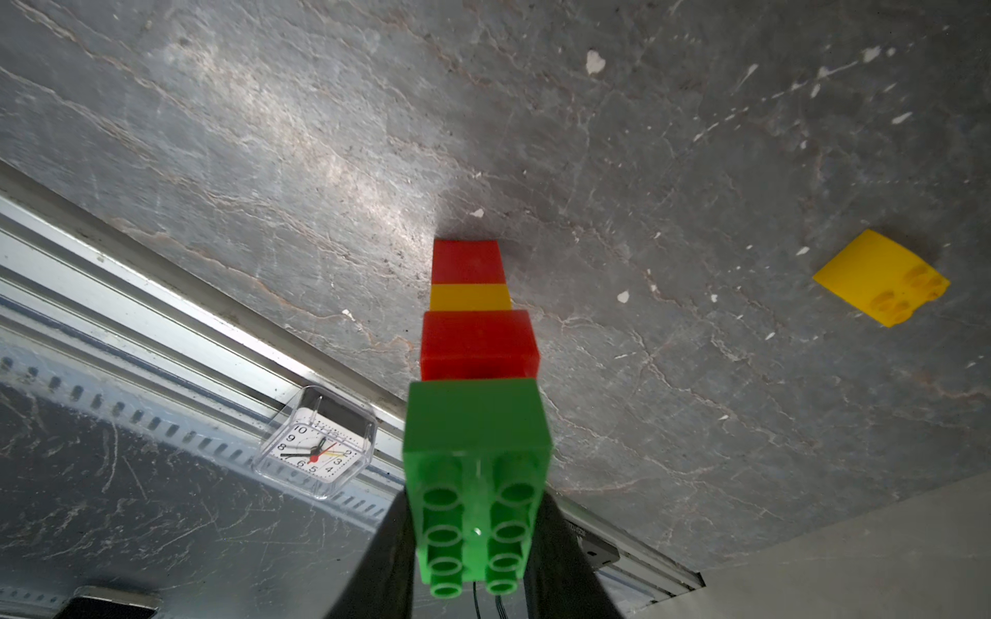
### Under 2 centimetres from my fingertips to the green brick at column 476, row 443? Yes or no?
No

